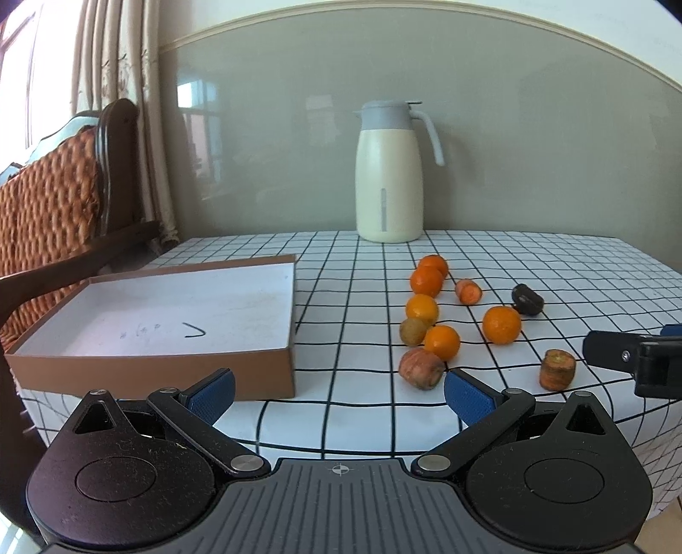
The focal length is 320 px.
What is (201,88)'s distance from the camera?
0.620 metres

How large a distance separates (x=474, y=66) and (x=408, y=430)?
745 millimetres

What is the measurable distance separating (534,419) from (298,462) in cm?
7.0

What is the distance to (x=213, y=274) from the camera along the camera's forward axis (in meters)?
0.398

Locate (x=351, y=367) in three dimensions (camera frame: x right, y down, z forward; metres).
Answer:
(0.008, 0.063, 0.267)

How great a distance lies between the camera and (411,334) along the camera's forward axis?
0.280 m

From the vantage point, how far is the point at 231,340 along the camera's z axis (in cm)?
31.0

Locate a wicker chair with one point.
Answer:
(51,203)

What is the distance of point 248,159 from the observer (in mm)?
687

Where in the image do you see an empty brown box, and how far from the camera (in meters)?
[153, 366], 0.210 meters

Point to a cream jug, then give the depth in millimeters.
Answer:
(390, 175), 544 millimeters

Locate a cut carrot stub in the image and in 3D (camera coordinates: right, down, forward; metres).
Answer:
(557, 370), at (0.170, 0.060, 0.204)

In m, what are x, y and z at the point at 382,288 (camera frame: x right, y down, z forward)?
(0.053, -0.008, 0.417)

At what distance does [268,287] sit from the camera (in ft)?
1.343

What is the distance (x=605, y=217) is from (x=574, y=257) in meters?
0.325

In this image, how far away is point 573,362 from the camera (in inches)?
8.09

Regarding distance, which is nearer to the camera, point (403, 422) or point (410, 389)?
point (403, 422)

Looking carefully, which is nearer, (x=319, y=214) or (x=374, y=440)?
(x=374, y=440)

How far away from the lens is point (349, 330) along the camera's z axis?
322 mm

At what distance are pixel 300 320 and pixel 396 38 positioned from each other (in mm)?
655
